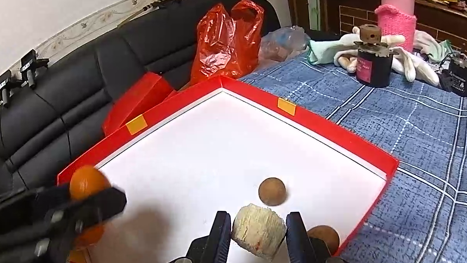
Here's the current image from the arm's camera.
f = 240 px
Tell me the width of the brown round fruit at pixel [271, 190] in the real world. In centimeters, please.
2.3
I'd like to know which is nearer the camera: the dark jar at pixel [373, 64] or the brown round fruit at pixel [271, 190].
brown round fruit
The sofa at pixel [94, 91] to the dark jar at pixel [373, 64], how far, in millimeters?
1028
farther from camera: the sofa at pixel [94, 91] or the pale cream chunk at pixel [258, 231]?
sofa
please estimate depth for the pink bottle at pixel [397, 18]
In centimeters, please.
32.7
